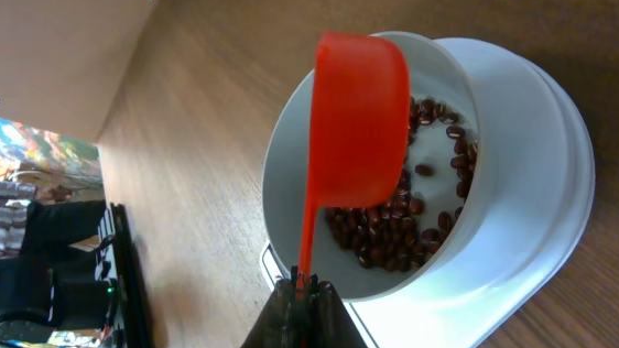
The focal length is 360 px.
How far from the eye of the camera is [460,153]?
0.166 metres

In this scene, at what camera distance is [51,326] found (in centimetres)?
41.8

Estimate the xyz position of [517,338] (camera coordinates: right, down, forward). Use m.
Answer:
(0.101, 0.080, 0.173)

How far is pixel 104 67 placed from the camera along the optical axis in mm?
848

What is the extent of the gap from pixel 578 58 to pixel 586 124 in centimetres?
3.6

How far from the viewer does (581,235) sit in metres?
0.153

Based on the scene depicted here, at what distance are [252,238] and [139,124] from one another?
46.0cm

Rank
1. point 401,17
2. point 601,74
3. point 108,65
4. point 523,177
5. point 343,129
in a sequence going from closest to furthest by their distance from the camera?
point 343,129, point 523,177, point 601,74, point 401,17, point 108,65

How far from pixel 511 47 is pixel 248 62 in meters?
0.298

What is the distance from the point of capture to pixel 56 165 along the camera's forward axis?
8.778 ft

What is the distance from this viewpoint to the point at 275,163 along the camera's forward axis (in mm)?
204

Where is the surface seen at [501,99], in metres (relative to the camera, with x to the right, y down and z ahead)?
(0.087, -0.034, 0.160)

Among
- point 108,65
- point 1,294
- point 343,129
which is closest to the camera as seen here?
point 343,129

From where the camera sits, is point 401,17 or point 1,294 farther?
point 1,294

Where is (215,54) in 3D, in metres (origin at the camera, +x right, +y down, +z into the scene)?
(-0.133, -0.169, 0.501)

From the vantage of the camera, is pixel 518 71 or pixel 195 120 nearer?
pixel 518 71

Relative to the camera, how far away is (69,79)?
2.724ft

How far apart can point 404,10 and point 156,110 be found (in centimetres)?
49.1

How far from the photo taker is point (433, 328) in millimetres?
179

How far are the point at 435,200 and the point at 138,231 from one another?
20.17 inches

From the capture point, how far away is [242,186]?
0.373 meters

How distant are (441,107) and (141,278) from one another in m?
0.484
